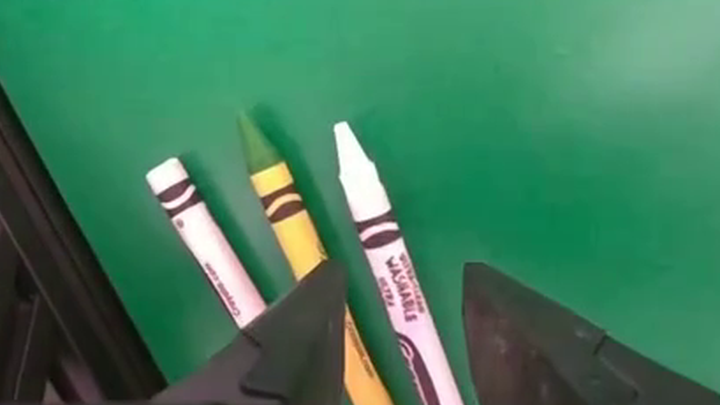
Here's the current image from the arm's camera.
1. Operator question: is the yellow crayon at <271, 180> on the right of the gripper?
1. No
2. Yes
1.
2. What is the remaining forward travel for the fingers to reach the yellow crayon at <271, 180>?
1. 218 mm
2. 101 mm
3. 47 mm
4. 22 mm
4.
